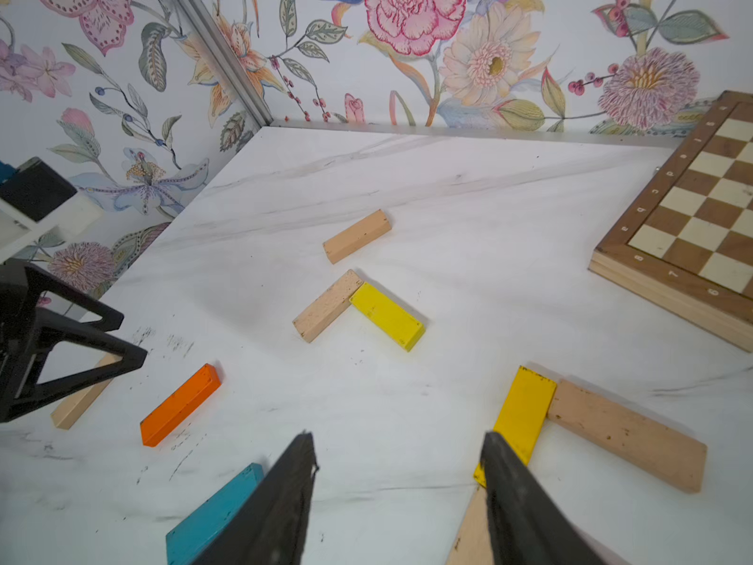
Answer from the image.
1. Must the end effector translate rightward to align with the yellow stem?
Yes
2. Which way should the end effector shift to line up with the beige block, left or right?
Right
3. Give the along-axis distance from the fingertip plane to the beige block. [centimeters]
9 centimeters
